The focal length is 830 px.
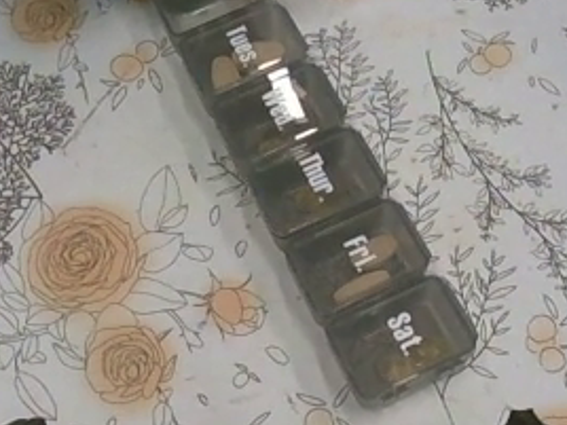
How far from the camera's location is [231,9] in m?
0.300

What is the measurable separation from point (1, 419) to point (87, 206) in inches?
3.09

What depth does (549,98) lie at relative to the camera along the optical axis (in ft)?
0.987

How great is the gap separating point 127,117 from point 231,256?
68 mm

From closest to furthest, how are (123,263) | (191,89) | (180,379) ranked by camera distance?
(180,379) < (123,263) < (191,89)

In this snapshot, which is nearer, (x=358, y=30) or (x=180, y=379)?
(x=180, y=379)

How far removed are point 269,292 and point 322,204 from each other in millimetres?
36

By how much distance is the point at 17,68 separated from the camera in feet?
1.050

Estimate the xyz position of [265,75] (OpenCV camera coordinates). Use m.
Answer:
(-0.006, -0.044, 0.284)

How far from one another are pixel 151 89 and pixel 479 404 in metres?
0.162

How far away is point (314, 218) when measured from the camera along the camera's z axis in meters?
0.258

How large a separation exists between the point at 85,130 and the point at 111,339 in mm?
81

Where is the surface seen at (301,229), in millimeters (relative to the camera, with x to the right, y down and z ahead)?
(5, 6, 258)

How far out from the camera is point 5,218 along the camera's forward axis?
0.291 metres

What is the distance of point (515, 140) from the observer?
0.294 m

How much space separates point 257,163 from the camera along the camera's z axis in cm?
27.0

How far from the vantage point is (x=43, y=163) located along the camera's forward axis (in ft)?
0.985

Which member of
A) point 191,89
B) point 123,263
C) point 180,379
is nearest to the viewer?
point 180,379

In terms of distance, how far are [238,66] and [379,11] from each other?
6.7 centimetres

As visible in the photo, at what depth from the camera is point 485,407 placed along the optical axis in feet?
0.823

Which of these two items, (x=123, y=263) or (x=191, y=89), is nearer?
(x=123, y=263)

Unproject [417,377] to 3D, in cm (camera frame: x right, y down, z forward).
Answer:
(3.8, 4.7, 23.5)

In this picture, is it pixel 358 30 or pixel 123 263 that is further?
pixel 358 30
